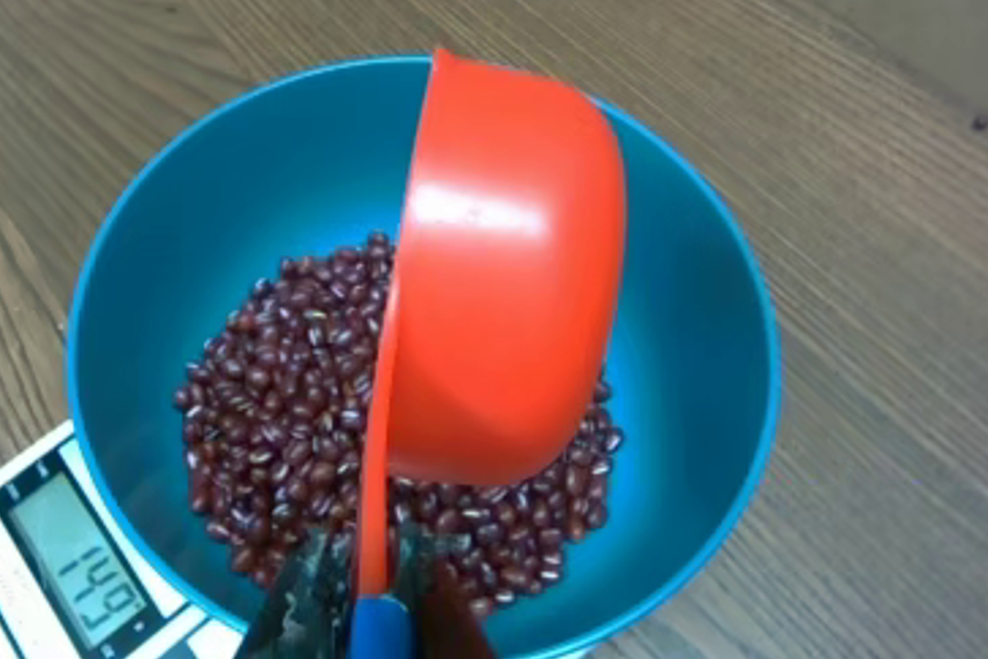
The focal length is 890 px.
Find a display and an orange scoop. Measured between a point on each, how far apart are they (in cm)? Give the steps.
Display: at (93, 589), depth ≈ 25.8 cm
Orange scoop: at (513, 219), depth ≈ 11.5 cm
Difference in the image plane ≈ 14.3 cm
Depth difference = 25.8 − 11.5 = 14.3 cm
Total distance = √(difference in the image plane² + depth difference²) = √(14.3² + 14.3²) = 20.2 cm
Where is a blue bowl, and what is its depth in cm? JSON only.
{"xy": [276, 181], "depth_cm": 26.9}
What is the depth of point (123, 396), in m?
0.220
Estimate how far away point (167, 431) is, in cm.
23.4
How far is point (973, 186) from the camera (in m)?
0.369
